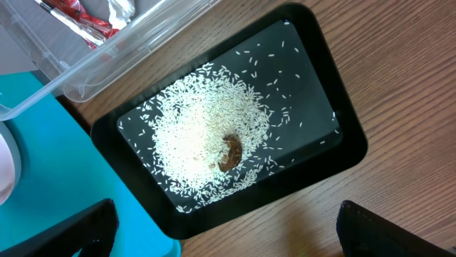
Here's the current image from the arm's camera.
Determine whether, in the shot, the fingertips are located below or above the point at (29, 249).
Above
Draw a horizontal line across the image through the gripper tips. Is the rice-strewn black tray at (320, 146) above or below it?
Above
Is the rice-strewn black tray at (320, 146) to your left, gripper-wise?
No
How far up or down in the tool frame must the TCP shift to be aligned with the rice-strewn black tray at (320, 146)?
Down by 73 mm
